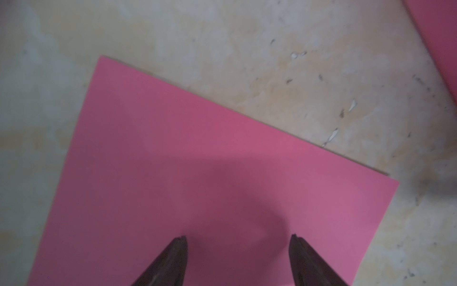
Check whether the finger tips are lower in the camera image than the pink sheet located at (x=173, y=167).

yes

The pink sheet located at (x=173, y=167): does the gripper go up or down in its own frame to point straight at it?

up

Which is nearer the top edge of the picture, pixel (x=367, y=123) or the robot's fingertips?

pixel (x=367, y=123)

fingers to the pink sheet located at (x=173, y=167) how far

2.1in

